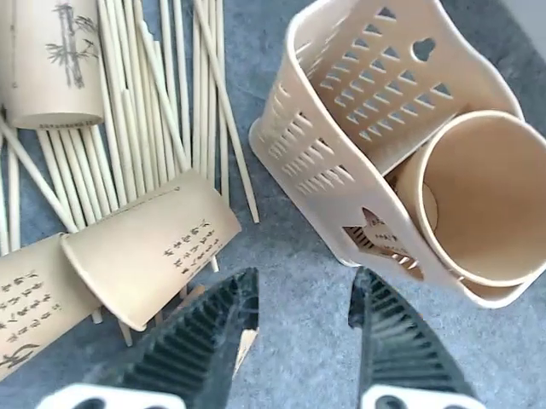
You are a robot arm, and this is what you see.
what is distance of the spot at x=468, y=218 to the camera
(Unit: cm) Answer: 23.6 cm
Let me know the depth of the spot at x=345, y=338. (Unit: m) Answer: 0.310 m
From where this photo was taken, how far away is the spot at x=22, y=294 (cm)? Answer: 21.6 cm
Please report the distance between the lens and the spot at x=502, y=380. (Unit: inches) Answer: 13.2 in
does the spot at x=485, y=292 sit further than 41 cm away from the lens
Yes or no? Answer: No
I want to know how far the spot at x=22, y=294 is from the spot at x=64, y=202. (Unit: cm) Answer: 7.5 cm
